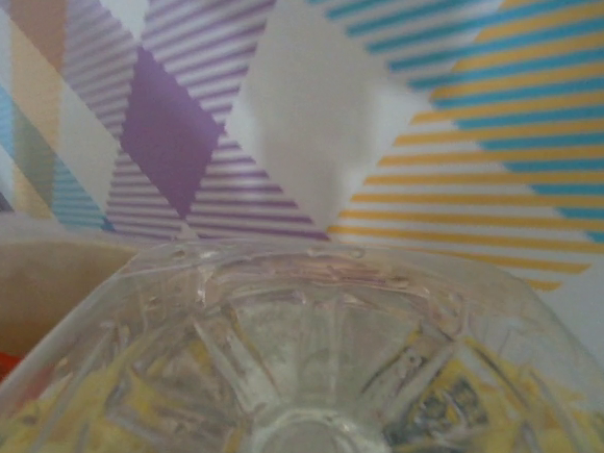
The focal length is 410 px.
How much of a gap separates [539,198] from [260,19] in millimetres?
153

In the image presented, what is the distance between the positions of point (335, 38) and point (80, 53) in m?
0.230

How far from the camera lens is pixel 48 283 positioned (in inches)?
7.54

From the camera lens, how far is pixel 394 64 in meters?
0.174

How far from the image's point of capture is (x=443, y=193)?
0.180 m

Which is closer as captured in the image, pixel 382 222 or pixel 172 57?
pixel 382 222

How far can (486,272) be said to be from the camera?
0.579ft

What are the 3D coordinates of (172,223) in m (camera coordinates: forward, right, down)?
(0.310, -0.099, -0.002)

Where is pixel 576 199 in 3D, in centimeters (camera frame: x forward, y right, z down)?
(15.3, 10.0, -1.0)

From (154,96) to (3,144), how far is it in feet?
1.046

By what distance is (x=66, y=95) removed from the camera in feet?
1.126

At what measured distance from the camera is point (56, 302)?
0.200 m

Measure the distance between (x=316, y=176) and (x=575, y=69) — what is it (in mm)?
117

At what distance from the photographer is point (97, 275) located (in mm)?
199

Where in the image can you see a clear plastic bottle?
[310,373]

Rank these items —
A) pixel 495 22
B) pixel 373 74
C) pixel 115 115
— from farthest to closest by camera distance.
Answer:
pixel 115 115
pixel 373 74
pixel 495 22

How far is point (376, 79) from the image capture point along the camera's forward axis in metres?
0.181

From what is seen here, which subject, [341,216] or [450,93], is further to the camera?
[341,216]
